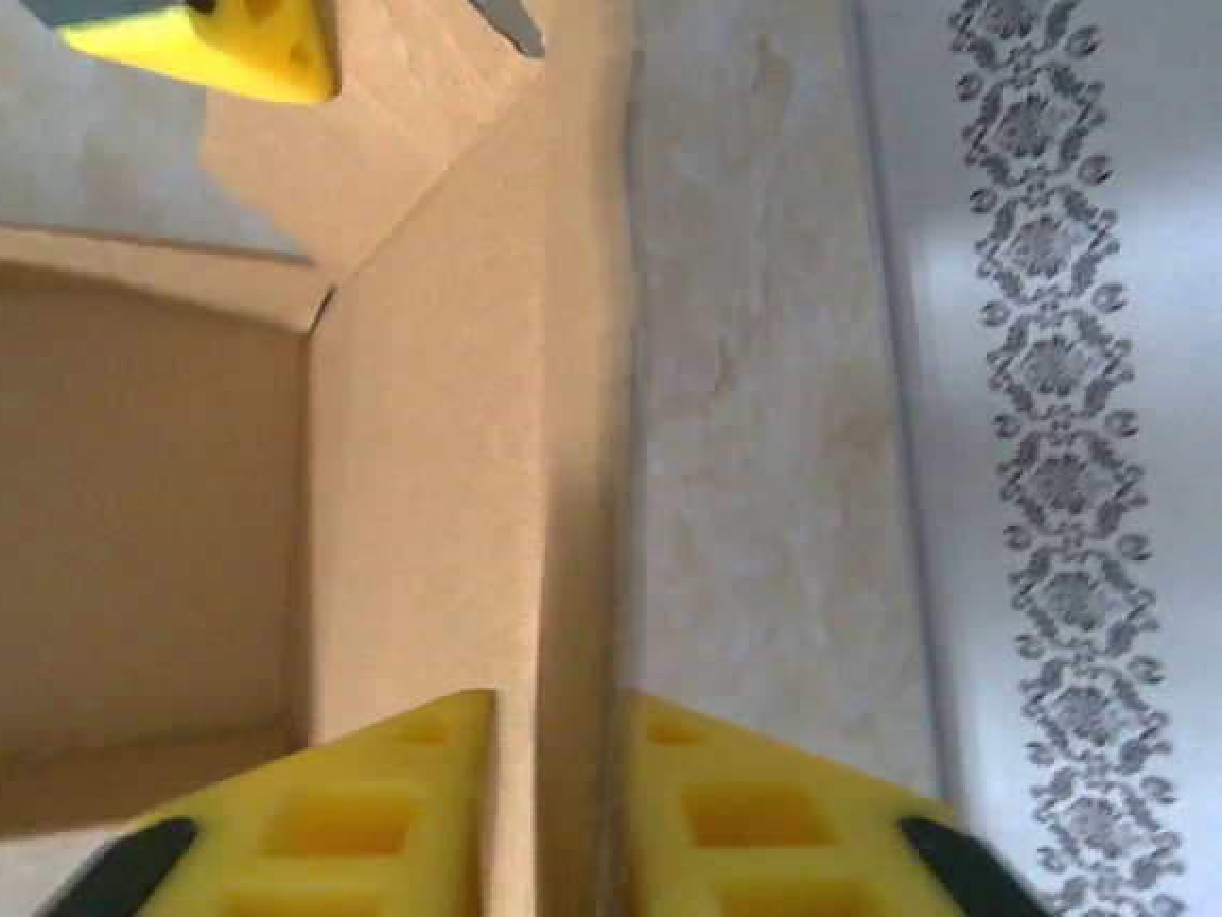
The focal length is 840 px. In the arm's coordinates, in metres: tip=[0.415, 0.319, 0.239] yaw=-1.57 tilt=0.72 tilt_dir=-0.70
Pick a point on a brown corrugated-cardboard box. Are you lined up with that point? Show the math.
Brown corrugated-cardboard box: at (213, 508)
Where the gripper would land if lowered straight down: (237, 569)
Offset right in the image ≈ -0.008 m
Offset up in the image ≈ 0.019 m
Image right, in the arm's axes = (cos(yaw), sin(yaw)) = (cos(-1.57), sin(-1.57)) = (0.001, -1.000)
Image up, in the arm's axes = (-sin(yaw), cos(yaw)) = (1.000, 0.001)
Move = offset right × image right + offset up × image up = -0.008 × (0.001, -1.000) + 0.019 × (1.000, 0.001) = (0.019, 0.008) m
Goal = tip + move = (0.415, 0.319) + (0.019, 0.008) = (0.434, 0.327) m
Length of the move = √(0.019² + 0.008²) = 0.021 m
Lined up (within 0.02 m)? 0.021 ≥ 0.02, so no
